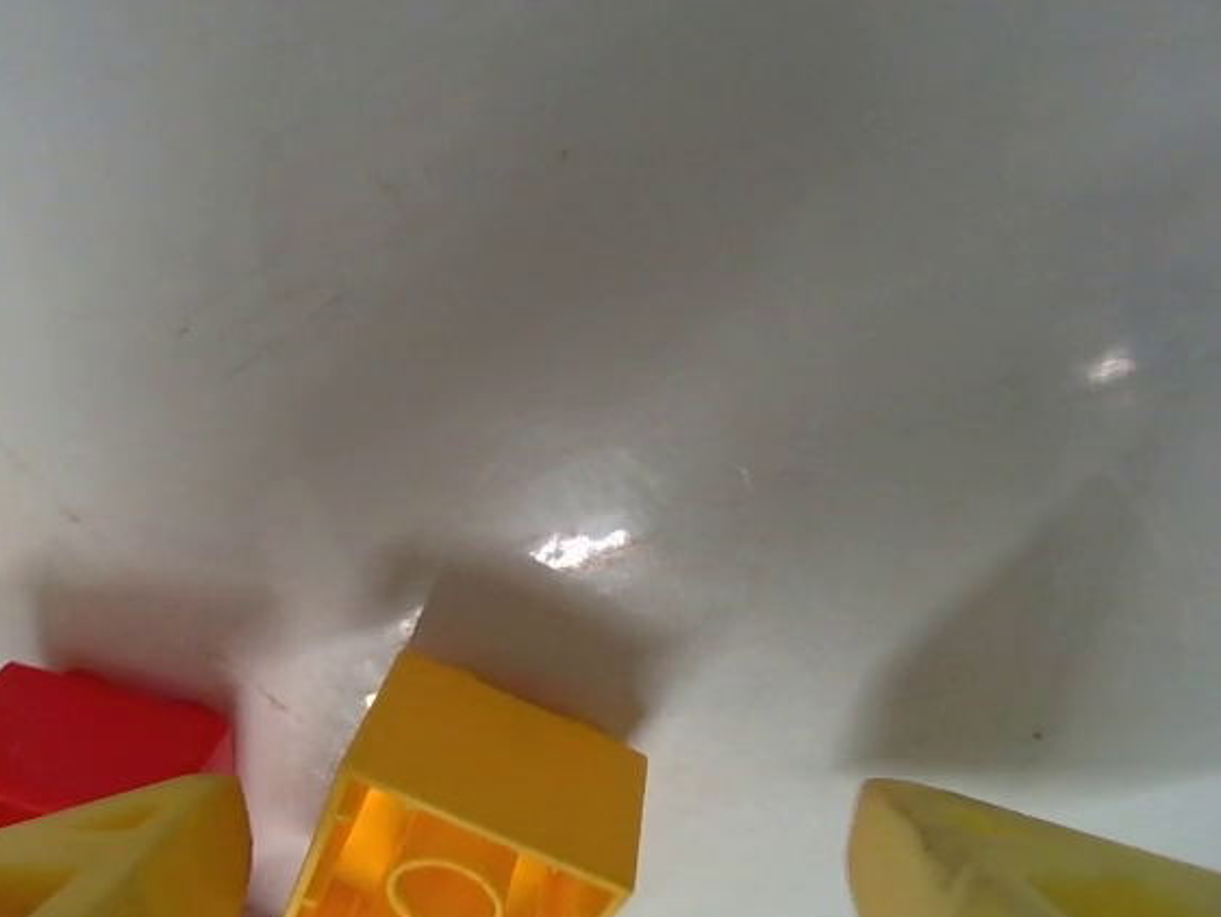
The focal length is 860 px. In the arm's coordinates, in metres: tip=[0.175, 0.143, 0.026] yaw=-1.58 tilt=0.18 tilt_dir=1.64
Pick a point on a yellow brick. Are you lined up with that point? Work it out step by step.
Yellow brick: pixel (470, 861)
Spot straight below the gripper: (553, 820)
Offset right in the image ≈ -0.008 m
Offset up in the image ≈ -0.004 m
Image right, in the arm's axes = (cos(yaw), sin(yaw)) = (cos(-1.58), sin(-1.58)) = (-0.009, -1.000)
Image up, in the arm's axes = (-sin(yaw), cos(yaw)) = (1.000, -0.009)
Move = offset right × image right + offset up × image up = -0.008 × (-0.009, -1.000) + (-0.004) × (1.000, -0.009) = (-0.004, 0.008) m
New position = tip + move = (0.175, 0.143) + (-0.004, 0.008) = (0.171, 0.151) m
Length of the move = √((-0.004)² + 0.008²) = 0.009 m
Lined up (within 0.02 m)? 0.009 < 0.02, so yes
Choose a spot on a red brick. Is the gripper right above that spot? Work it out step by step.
Red brick: pixel (57, 744)
Spot straight below the gripper: (553, 820)
Offset right in the image ≈ -0.061 m
Offset up in the image ≈ 0.000 m
Image right, in the arm's axes = (cos(yaw), sin(yaw)) = (cos(-1.58), sin(-1.58)) = (-0.009, -1.000)
Image up, in the arm's axes = (-sin(yaw), cos(yaw)) = (1.000, -0.009)
Move = offset right × image right + offset up × image up = -0.061 × (-0.009, -1.000) + 0.000 × (1.000, -0.009) = (0.001, 0.061) m
New position = tip + move = (0.175, 0.143) + (0.001, 0.061) = (0.176, 0.204) m
Length of the move = √(0.001² + 0.061²) = 0.061 m
Lined up (within 0.02 m)? 0.061 ≥ 0.02, so no
